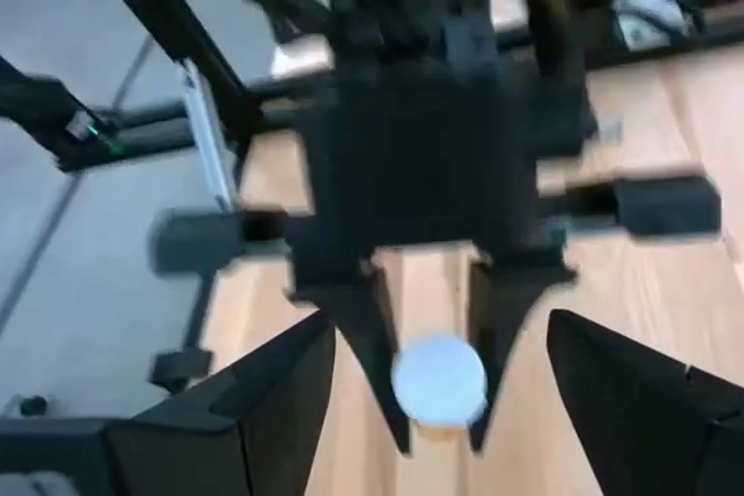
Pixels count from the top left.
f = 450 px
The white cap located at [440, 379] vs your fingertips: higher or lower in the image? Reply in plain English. The white cap located at [440, 379] is lower in the image.
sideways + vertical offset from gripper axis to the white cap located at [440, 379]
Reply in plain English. You'd move 1 mm right and 21 mm down.
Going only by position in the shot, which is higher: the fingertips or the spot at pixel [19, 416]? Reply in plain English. The fingertips are higher in the shot.
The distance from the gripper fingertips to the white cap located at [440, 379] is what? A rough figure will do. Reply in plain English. approx 23 mm
